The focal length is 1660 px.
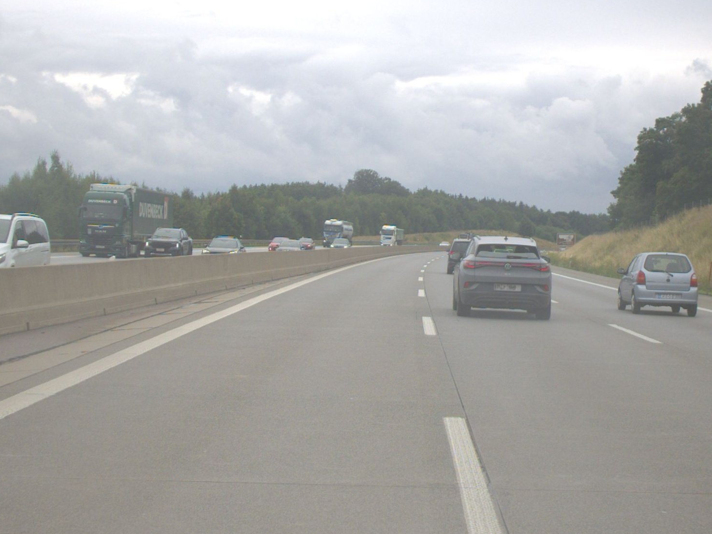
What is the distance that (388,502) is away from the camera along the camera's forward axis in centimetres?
955

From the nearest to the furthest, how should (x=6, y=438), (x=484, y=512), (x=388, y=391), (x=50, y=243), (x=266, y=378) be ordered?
(x=484, y=512) < (x=6, y=438) < (x=388, y=391) < (x=266, y=378) < (x=50, y=243)

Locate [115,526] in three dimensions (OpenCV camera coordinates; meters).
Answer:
(-1.24, 1.34, 8.60)

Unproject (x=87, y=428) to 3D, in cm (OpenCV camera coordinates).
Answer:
(-205, 122, 1268)

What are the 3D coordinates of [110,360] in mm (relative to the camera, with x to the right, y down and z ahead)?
(-2770, 1049, 18753)

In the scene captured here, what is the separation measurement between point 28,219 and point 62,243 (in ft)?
3.19

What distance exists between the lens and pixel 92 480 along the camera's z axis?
1012 cm

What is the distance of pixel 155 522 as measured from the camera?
8.71 meters

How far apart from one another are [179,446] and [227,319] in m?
15.9

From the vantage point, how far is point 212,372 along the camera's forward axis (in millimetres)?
17788

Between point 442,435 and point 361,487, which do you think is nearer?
point 361,487

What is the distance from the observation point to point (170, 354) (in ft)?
65.3

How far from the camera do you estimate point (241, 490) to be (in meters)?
9.88

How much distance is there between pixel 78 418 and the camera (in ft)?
43.4

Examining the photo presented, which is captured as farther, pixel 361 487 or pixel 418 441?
pixel 418 441

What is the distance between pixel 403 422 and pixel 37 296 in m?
12.6

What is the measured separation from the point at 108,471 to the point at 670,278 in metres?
27.2

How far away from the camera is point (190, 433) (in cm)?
1256

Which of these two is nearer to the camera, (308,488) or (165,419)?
(308,488)

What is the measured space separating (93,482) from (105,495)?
21.8 inches

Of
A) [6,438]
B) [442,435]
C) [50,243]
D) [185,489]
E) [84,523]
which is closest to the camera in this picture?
[84,523]

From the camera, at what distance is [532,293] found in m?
30.2

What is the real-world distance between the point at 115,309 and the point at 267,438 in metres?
17.8
